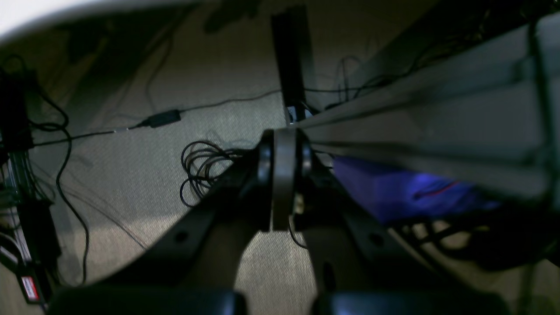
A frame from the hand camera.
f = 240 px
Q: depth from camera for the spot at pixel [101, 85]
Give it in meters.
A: 0.641
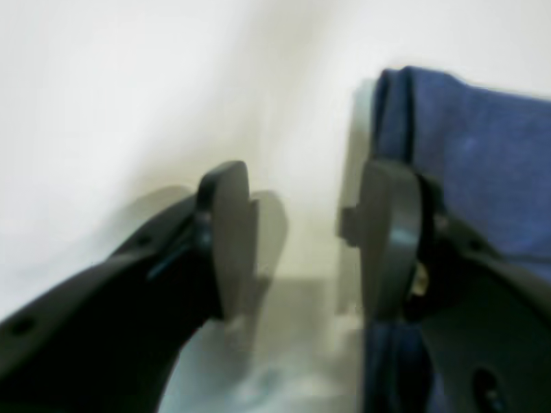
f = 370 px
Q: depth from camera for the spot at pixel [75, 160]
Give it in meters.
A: 0.151
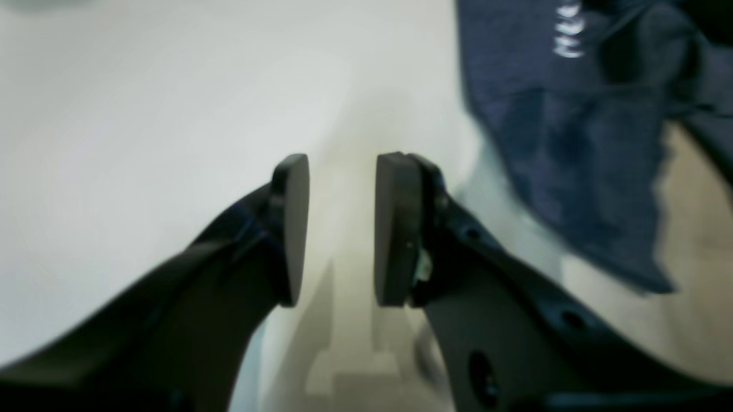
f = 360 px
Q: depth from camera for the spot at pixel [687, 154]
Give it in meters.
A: 0.369
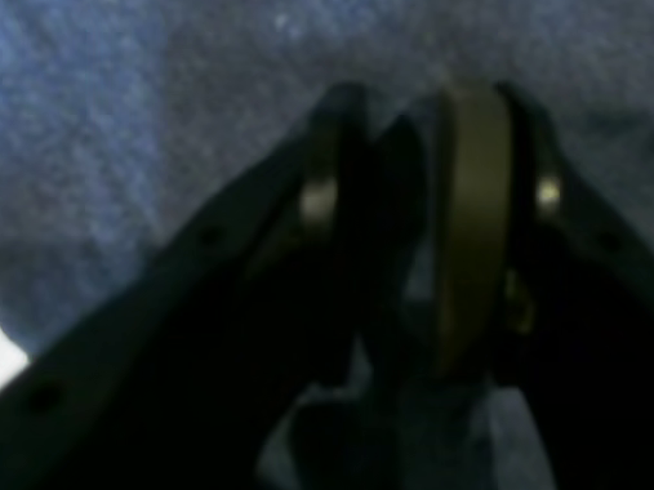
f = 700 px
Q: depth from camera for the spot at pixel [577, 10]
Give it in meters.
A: 0.111
